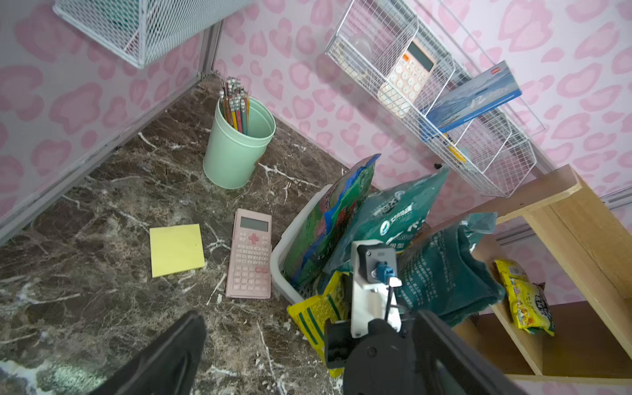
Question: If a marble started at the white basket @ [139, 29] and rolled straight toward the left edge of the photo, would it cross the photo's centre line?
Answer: no

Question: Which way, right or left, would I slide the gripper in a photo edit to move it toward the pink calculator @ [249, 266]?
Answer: left

